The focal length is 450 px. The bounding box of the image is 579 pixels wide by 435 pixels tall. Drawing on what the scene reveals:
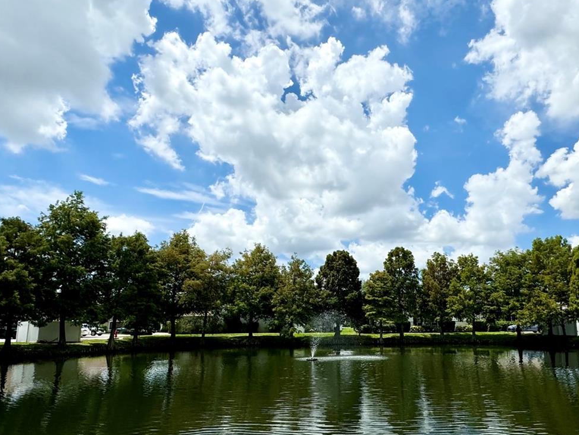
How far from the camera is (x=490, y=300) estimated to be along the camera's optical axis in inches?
2066

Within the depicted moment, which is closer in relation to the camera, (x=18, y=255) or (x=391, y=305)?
(x=18, y=255)

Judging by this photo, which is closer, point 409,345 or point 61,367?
point 61,367

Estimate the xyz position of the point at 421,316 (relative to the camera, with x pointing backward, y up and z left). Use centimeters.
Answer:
(-5822, -1346, -1770)

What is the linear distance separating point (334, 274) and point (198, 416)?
54.1 metres

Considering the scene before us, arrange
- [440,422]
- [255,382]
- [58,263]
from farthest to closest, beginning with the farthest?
[58,263] > [255,382] > [440,422]

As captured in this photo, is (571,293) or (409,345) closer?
(571,293)

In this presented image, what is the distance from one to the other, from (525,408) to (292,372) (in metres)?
16.4

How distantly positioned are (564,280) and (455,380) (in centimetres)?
3093

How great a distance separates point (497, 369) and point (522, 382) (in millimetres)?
6720

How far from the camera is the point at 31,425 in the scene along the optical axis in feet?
49.3

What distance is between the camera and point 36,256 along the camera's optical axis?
3876 centimetres

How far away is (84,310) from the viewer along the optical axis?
42385 millimetres

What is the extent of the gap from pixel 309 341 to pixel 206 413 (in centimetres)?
4549

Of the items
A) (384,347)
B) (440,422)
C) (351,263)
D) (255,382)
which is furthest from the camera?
(351,263)

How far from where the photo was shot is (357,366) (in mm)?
33217

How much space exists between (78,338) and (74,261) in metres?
13.4

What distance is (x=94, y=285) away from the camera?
43.8 meters

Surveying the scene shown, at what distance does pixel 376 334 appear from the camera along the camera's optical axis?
2376 inches

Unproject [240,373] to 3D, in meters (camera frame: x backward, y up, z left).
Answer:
(-29.18, -10.30, 3.10)

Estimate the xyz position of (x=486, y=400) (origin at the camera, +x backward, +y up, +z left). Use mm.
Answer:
(-18109, -7796, -8352)

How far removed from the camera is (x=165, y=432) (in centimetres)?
1419

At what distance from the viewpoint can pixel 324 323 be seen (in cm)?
6314
